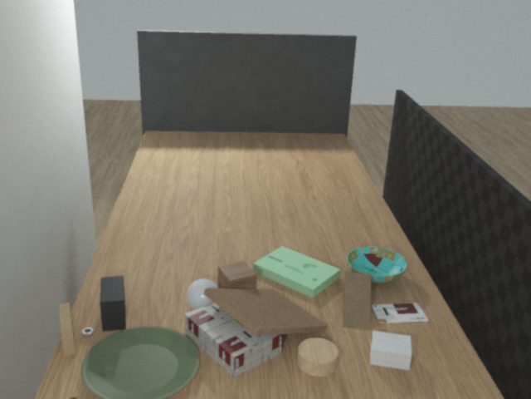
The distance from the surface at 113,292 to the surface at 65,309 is 8 cm.
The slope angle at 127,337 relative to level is 21°.
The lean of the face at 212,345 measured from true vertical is 1°.
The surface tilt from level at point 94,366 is 20°.
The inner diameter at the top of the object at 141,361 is 16 cm.
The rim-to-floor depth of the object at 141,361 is 1 cm.
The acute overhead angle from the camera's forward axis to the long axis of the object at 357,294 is 7°.
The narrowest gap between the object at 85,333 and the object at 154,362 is 3 cm.
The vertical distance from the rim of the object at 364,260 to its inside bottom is 3 cm.
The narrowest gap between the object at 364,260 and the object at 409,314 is 5 cm.
